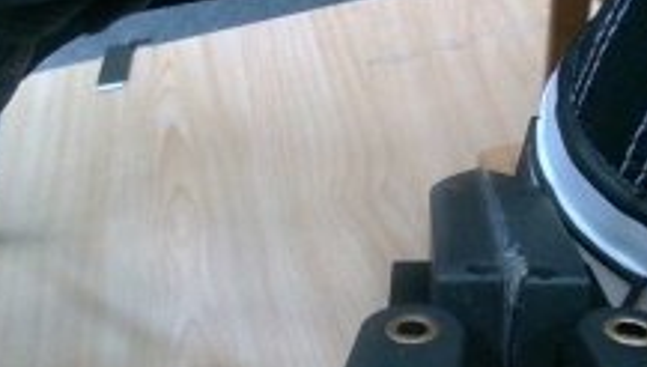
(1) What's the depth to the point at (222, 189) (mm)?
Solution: ~408 millimetres
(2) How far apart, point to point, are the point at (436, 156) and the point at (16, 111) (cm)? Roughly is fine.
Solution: ~30 centimetres
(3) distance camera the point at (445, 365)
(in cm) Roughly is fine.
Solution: ~7 centimetres
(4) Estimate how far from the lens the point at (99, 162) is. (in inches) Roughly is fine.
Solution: ~17 inches
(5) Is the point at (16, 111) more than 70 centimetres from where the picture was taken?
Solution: no
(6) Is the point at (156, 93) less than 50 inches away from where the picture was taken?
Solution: yes
